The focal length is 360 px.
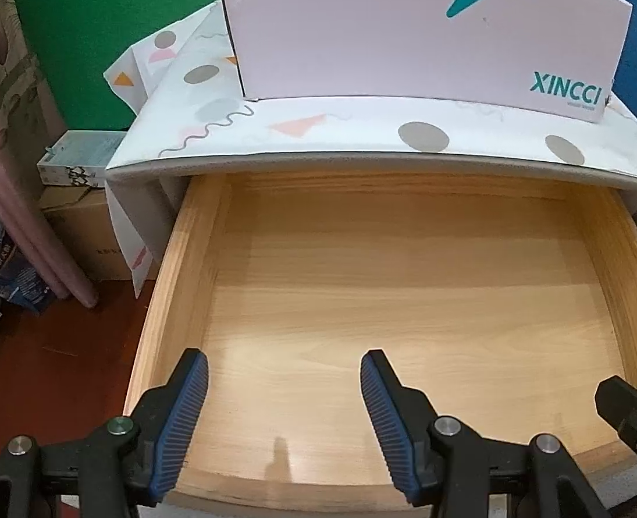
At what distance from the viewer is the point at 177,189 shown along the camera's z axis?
0.878ft

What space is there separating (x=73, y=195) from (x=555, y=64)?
0.69m

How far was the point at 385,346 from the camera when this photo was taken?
0.27m

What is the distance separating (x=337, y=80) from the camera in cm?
21.6

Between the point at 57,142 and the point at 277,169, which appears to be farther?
the point at 57,142

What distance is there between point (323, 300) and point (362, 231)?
80 millimetres

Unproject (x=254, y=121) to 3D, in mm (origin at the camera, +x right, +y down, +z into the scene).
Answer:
(-39, -88, 213)

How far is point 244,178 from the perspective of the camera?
350 millimetres

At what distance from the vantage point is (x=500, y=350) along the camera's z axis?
26.0 centimetres

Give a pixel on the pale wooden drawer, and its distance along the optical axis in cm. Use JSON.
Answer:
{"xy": [405, 300], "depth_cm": 29.1}

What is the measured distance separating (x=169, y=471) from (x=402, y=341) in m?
0.23

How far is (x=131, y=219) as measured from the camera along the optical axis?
0.24 meters

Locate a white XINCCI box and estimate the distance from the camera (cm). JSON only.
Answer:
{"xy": [405, 27], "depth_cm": 18.2}

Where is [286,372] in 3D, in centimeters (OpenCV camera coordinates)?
(-2.3, 8.5, 25.8)

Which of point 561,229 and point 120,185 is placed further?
point 561,229

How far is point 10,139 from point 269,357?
0.46 m

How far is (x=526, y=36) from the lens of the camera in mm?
173

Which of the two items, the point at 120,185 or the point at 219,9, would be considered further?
the point at 219,9

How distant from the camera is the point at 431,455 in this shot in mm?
72
